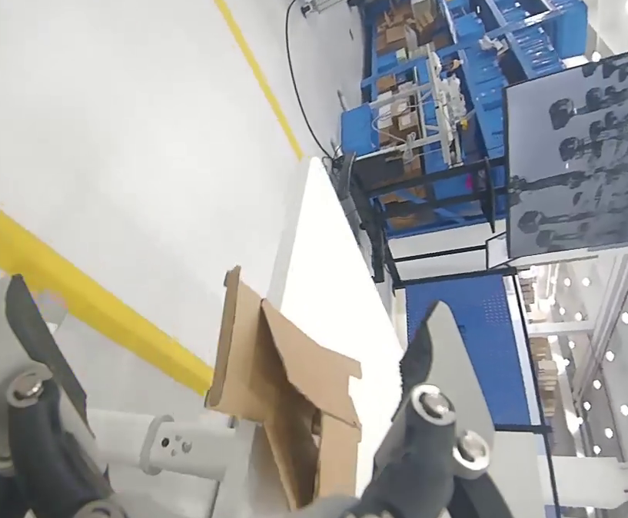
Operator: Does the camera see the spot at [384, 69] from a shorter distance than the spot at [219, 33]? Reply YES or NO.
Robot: NO
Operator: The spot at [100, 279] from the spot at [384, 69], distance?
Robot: 15.2 feet
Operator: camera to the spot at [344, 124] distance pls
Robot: 10.8 feet
